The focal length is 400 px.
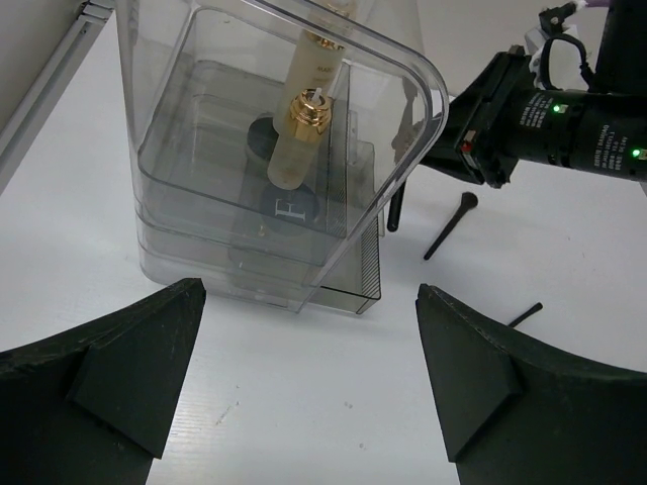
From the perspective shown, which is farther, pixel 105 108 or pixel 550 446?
pixel 105 108

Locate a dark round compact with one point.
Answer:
(294,207)

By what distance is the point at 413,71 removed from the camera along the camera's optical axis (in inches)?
7.41

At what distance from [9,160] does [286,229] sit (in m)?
0.341

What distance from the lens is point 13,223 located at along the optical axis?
0.390 meters

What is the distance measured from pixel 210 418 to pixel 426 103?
1.060 ft

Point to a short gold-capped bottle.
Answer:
(300, 112)

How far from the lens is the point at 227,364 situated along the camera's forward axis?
1.287 feet

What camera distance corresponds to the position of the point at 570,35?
32.8cm

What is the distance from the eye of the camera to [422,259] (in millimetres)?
548

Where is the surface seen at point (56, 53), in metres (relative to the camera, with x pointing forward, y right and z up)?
(0.533, -0.363, 0.263)

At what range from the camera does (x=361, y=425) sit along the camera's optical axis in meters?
0.406

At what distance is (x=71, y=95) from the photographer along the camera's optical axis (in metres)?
0.489

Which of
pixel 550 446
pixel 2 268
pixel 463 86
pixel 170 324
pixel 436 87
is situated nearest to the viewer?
pixel 550 446

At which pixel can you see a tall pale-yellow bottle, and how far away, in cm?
[315, 66], 34.6 cm

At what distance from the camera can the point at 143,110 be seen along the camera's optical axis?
0.773ft

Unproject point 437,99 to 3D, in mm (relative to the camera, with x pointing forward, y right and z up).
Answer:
(191, 55, 71)

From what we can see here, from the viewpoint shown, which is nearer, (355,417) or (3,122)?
(355,417)

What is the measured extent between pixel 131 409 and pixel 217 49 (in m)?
0.472

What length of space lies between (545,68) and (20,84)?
58.5 centimetres
